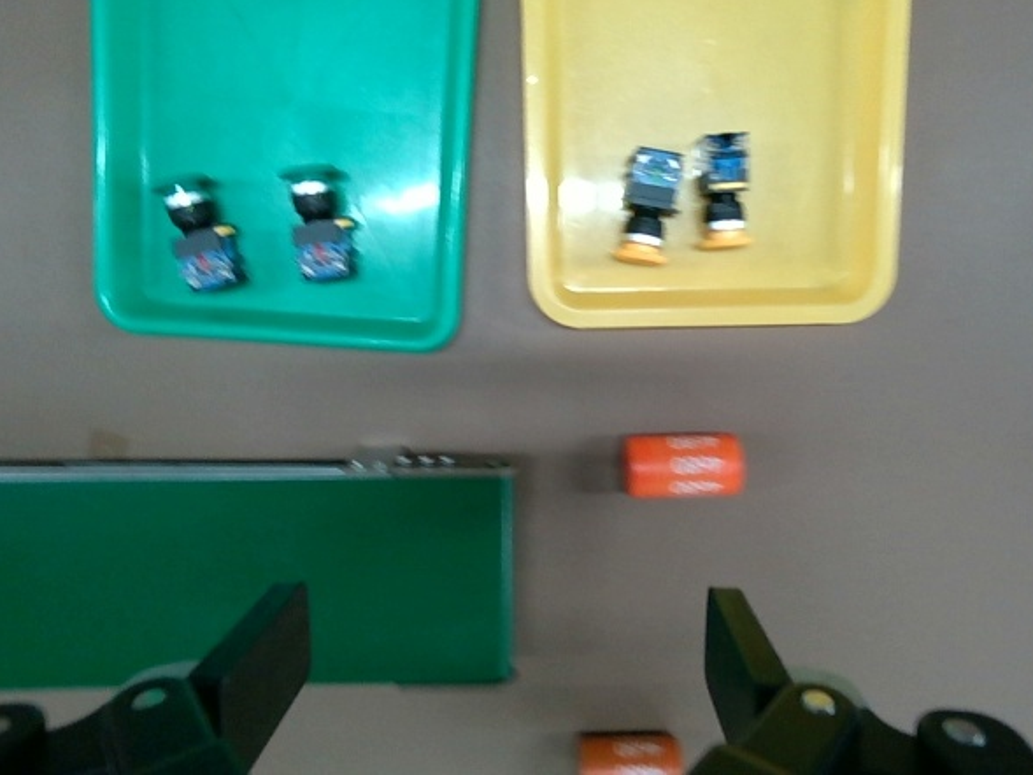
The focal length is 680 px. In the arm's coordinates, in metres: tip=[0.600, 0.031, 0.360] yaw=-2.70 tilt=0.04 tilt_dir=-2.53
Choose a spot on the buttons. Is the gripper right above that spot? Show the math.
Buttons: pixel (204, 235)
Where the gripper would land: (522, 384)
Gap right in the picture ≈ -0.216 m
Gap up in the picture ≈ 0.112 m
Picture right, in the arm's axes = (cos(yaw), sin(yaw)) = (cos(-2.70), sin(-2.70)) = (-0.904, -0.427)
Picture up, in the arm's axes = (-sin(yaw), cos(yaw)) = (0.427, -0.904)
Move = gap right * picture right + gap up * picture up = -0.216 * (-0.904, -0.427) + 0.112 * (0.427, -0.904) = (0.243, -0.009) m
New position = tip + move = (0.600, 0.031) + (0.243, -0.009) = (0.843, 0.022) m
Distance to move = sqrt(0.243^2 + (-0.009)^2) = 0.243 m
Lined up (within 0.02 m)? 0.243 >= 0.02, so no
